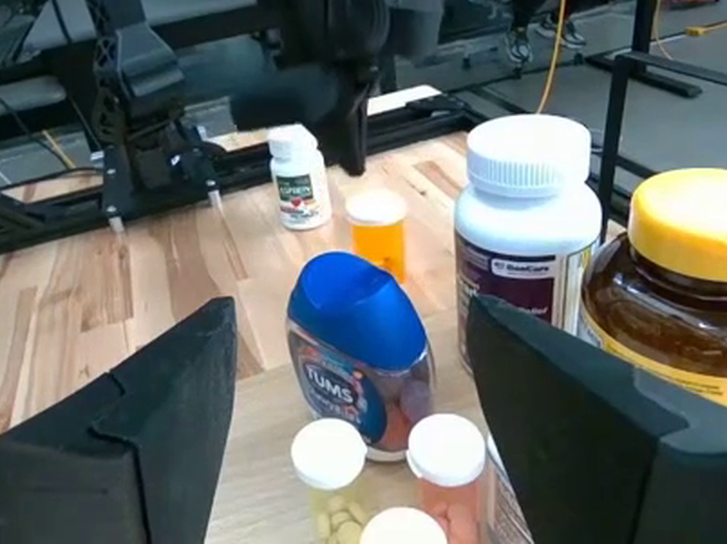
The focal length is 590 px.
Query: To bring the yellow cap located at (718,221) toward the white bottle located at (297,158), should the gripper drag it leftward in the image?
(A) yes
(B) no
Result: A
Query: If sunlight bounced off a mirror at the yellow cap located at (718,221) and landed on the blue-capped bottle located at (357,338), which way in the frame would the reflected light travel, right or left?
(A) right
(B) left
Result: B
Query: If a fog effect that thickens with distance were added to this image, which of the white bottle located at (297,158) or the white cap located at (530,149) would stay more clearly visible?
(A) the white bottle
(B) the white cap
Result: B
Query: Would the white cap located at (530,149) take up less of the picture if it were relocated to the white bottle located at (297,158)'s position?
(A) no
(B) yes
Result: B
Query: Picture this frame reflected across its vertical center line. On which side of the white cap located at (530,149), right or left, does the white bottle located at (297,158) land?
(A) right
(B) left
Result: A
